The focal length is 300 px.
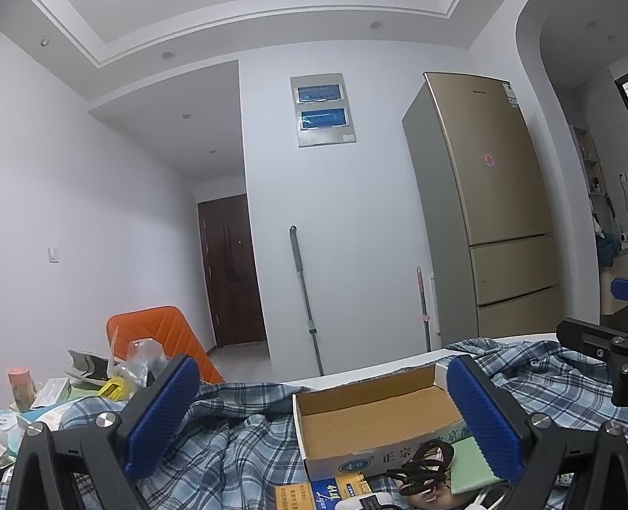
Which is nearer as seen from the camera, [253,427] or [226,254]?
[253,427]

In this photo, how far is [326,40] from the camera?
1657mm

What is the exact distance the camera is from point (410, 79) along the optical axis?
164.3cm

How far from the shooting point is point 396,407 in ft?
1.276

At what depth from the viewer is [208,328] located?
3960mm

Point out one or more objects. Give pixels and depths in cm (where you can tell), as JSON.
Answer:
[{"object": "plastic bag", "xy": [139, 365], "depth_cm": 31.1}, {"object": "green pouch", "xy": [471, 468], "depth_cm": 18.3}, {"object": "open empty cardboard box", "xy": [372, 411], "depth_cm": 39.3}, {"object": "yellow packet", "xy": [309, 500], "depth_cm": 19.7}, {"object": "blue plaid cloth", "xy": [226, 485], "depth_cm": 22.3}, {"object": "orange chair", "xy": [162, 336]}]

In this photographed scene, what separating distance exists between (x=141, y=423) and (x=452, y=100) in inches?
56.88

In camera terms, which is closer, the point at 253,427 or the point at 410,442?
the point at 410,442

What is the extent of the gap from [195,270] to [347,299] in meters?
2.935

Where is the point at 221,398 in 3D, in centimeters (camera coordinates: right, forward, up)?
(-13.7, 38.7, -20.9)

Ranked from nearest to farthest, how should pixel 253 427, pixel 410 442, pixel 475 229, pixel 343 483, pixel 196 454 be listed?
pixel 343 483
pixel 410 442
pixel 196 454
pixel 253 427
pixel 475 229

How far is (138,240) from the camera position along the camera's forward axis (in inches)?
96.52

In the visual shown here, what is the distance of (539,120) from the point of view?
48.17 inches

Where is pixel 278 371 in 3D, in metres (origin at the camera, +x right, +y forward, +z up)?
(-0.195, 1.518, -0.629)

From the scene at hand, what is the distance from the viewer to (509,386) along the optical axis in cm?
35.3

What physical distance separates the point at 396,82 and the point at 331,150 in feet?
2.220

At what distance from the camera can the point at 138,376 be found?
0.304m

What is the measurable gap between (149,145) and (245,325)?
2715 mm
